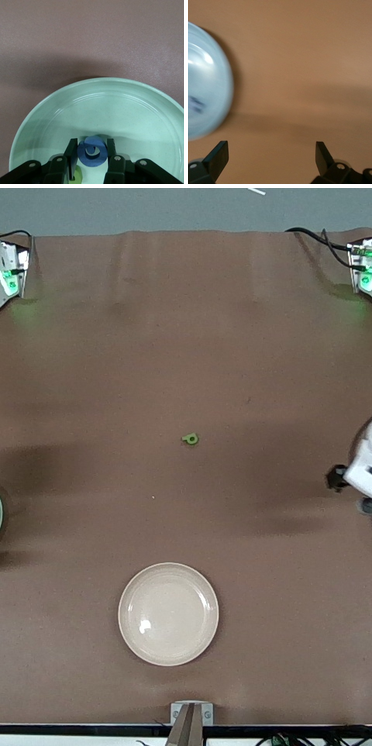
the blue rounded letter at 93,156 range from camera (centimeters) = 15.4
camera range to point 131,39 (centimeters) = 14.9
camera depth of the mint green plate at 139,115 (centimeters) = 15.5
the green letter at 77,177 camera depth (centimeters) = 16.5
point 74,24 z-depth (centimeters) = 15.1
direct distance the green letter at 77,177–the mint green plate at 139,115 (centimeters) = 9.7
camera range to point 23,122 (centimeters) = 14.2
range to point 36,142 (centimeters) = 16.2
